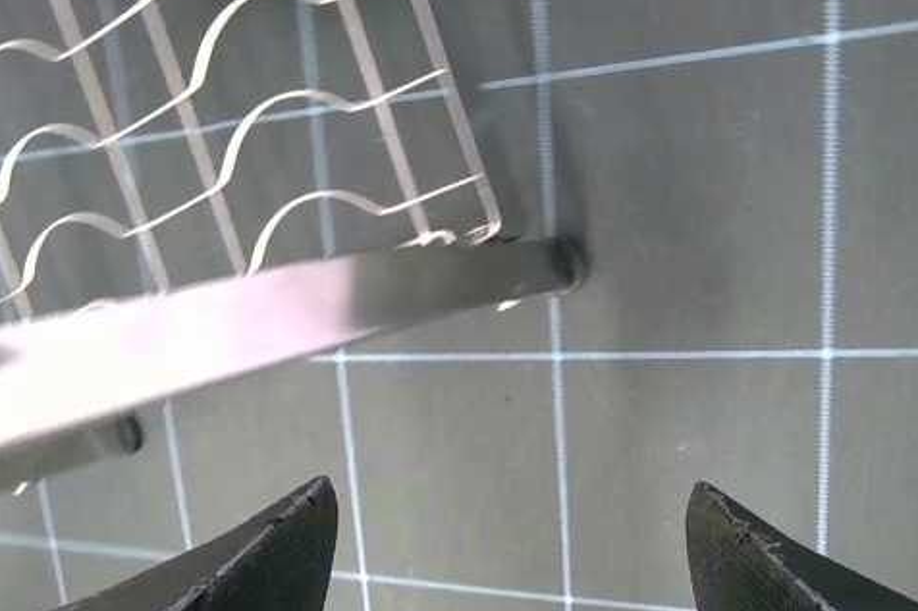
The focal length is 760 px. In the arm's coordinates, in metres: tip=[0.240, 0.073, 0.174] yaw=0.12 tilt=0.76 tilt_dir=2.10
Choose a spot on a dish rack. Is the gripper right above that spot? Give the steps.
Dish rack: at (29, 372)
Spot straight below the gripper: (663, 373)
Gap right in the picture: about -0.070 m
Gap up in the picture: about 0.026 m
Picture right, in the arm's axes = (cos(yaw), sin(yaw)) = (cos(0.12), sin(0.12)) = (0.993, 0.120)
Picture up, in the arm's axes = (-sin(yaw), cos(yaw)) = (-0.120, 0.993)
Move = gap right * picture right + gap up * picture up = -0.070 * (0.993, 0.120) + 0.026 * (-0.120, 0.993) = (-0.073, 0.017) m
New position = tip + move = (0.240, 0.073) + (-0.073, 0.017) = (0.167, 0.090) m
Distance to move = sqrt((-0.073)^2 + 0.017^2) = 0.075 m
Lined up (within 0.02 m)? 0.075 >= 0.02, so no
